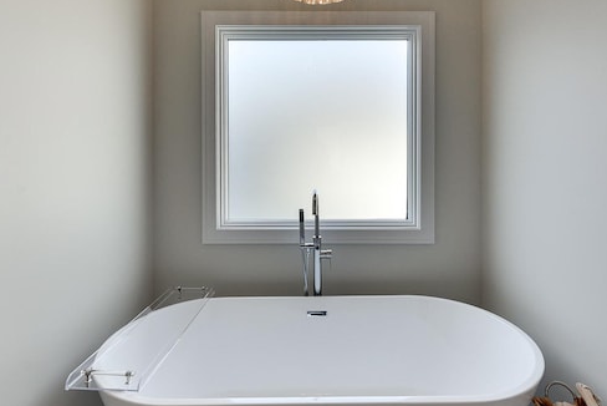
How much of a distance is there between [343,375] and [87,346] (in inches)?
45.5

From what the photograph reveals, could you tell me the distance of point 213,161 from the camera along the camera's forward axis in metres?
2.01

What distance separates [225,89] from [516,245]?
70.3 inches

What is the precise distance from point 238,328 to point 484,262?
1.41m

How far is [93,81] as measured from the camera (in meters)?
1.51

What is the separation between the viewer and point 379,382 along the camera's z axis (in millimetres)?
1702

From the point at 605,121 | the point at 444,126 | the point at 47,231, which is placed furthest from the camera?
the point at 444,126

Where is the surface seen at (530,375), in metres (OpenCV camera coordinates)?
(0.74, 0.56, 1.07)

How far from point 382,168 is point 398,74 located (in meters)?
0.57

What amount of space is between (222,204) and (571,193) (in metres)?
1.71

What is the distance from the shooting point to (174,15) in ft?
6.54

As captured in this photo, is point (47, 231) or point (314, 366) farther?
point (314, 366)

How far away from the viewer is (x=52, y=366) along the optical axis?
1319 mm

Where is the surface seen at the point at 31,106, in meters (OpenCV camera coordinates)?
(-0.89, -0.32, 1.20)

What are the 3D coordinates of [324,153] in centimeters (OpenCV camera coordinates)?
(13, -30, 208)

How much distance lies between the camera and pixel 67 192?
1367 millimetres

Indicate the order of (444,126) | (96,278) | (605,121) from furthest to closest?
(444,126) > (96,278) > (605,121)

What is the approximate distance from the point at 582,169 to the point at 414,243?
36.3 inches

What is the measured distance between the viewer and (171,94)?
6.60 feet

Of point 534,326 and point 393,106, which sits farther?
point 393,106

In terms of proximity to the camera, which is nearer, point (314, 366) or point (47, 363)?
point (47, 363)

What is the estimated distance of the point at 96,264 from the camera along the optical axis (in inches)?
61.0

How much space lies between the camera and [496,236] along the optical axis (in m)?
1.78
